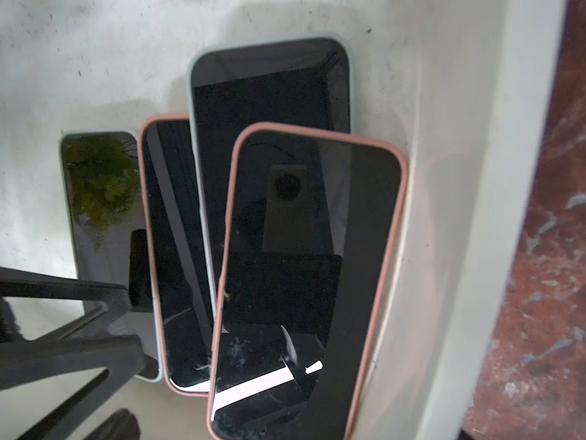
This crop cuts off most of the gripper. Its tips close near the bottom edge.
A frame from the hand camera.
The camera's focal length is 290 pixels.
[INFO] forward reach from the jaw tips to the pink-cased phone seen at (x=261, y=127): 0.068 meters
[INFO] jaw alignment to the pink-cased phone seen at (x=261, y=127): left: 0.007 meters, up: 0.078 meters
